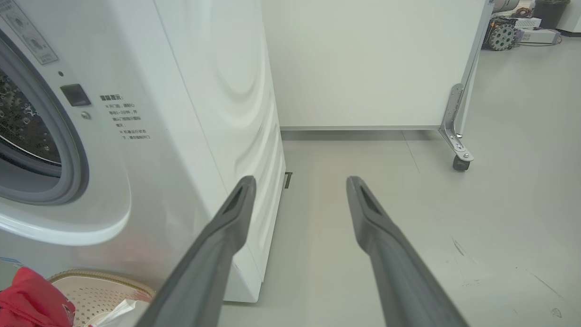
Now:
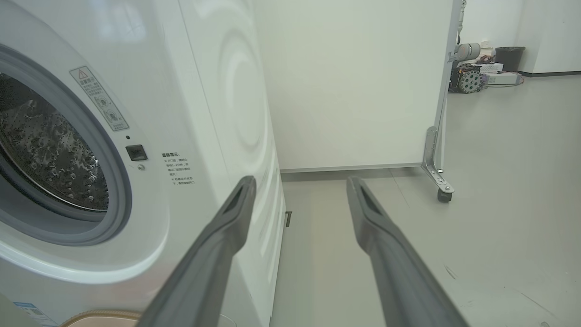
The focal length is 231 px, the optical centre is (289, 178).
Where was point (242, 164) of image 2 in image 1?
[225, 117]
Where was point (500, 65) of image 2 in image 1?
[537, 21]
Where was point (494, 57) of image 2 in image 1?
[532, 11]
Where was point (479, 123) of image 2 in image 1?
[508, 85]
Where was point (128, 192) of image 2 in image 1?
[79, 146]
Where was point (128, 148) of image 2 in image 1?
[64, 88]
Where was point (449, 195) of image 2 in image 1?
[467, 163]
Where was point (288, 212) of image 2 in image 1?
[288, 173]
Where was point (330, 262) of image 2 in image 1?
[328, 229]
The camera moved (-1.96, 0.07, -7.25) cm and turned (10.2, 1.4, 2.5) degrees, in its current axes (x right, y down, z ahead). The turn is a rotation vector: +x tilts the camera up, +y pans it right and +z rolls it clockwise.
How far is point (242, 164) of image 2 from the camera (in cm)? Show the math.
Same point in image 1: (225, 117)
Lens distortion: small
With the camera's turn undone = (225, 117) rotated by (-10.2, -1.4, -2.5) degrees = (219, 162)
Shift in x = 219 − 242 = -23 px
Pixels from centre = 219 − 289 = -70 px
Depth = (focal length × move right − pixels from centre × move ahead) / shift = (231 × (-1.96) − (-70) × (-7.25)) / (-23) = (-452.76 − 507.5) / (-23) = -960.26 / (-23) = 41.8 cm
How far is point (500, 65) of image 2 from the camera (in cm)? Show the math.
Same point in image 1: (537, 21)
Lens distortion: too large to triangulate
Depth by eye ≈ 229.9 cm
